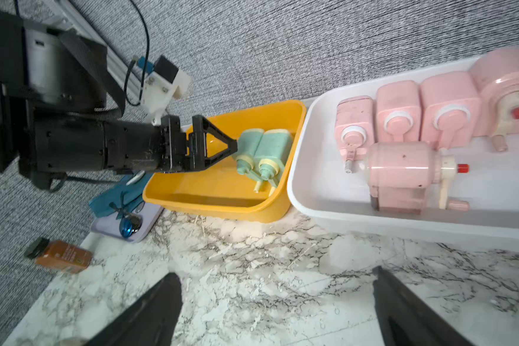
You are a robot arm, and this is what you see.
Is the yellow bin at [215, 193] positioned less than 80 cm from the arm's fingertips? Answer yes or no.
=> Yes.
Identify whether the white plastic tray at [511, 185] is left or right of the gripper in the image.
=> Right.
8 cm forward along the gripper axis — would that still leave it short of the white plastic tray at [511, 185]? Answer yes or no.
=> Yes.
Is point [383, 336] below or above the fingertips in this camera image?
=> Below.
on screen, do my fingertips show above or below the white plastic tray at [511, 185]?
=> Below.
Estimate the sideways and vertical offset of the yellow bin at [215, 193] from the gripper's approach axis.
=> 14.5 cm to the left / 16.0 cm down.
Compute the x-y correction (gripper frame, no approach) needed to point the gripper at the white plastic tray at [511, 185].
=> 27.4 cm to the right / 2.9 cm down.
